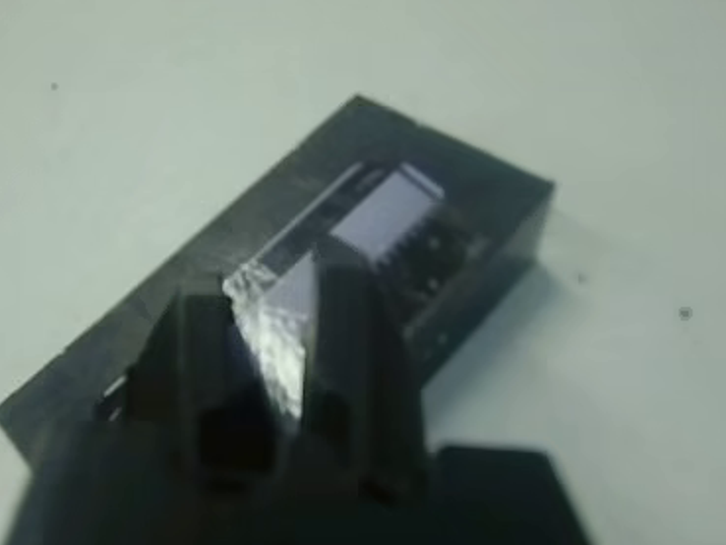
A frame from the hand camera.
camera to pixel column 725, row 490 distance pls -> It's about 10.7 centimetres away.
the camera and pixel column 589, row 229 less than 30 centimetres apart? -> yes
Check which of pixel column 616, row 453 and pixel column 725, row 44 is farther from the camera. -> Pixel column 725, row 44 is the farther one.
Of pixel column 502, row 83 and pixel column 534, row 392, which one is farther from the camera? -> Pixel column 502, row 83, by depth.
